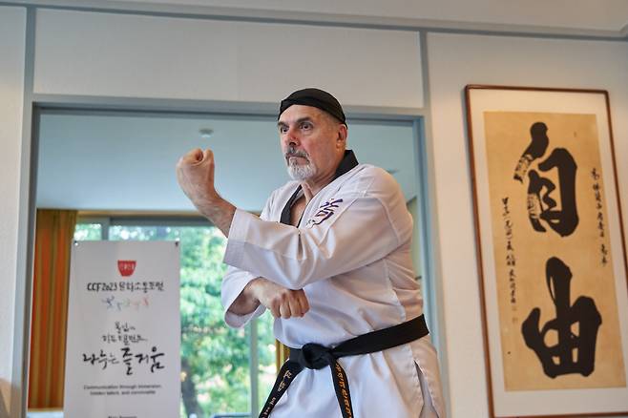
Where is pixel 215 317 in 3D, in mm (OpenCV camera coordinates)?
(-954, 1047, 7211)

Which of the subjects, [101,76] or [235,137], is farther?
[235,137]

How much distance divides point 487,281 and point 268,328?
4486 millimetres

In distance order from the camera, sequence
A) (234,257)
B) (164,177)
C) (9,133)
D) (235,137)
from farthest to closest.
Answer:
1. (164,177)
2. (235,137)
3. (9,133)
4. (234,257)

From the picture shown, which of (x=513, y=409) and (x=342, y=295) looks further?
(x=513, y=409)

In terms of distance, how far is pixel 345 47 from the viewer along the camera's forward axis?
3.26 m

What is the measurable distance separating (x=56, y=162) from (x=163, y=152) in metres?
0.83

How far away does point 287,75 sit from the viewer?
125 inches

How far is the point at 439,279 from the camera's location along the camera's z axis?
3123 mm

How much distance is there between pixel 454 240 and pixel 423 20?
3.26ft

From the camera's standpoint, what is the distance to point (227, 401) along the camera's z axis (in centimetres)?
711

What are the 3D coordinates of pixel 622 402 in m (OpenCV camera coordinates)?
(1.30, 0.81, 3.14)

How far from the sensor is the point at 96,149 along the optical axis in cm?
504

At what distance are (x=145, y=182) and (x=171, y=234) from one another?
4.32 feet

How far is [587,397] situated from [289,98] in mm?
2211

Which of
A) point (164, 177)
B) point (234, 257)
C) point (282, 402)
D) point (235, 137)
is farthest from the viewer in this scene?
point (164, 177)

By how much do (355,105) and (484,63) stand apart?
25.6 inches

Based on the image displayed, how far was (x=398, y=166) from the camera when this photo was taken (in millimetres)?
4121

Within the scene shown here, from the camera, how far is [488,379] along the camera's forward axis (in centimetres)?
307

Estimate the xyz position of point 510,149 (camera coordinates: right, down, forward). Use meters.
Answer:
(0.86, -0.26, 3.27)

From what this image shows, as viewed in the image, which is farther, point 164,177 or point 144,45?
point 164,177

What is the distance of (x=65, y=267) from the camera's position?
694cm

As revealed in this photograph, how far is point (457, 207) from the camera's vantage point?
3.20 metres
